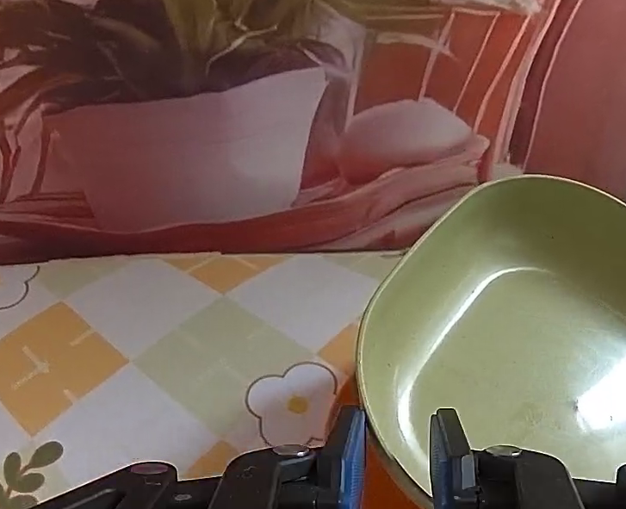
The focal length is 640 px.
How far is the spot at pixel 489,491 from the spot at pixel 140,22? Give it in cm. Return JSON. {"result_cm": 24.4}
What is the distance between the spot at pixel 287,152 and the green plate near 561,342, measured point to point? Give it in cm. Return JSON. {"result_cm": 19.0}
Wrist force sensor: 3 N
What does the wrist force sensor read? 3 N
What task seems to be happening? Picking up or placing a dish
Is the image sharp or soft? Somewhat soft
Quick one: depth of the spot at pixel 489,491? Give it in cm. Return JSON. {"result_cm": 10.1}
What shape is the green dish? Square with rounded corners
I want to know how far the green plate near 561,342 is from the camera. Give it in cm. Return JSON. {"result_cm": 20.7}
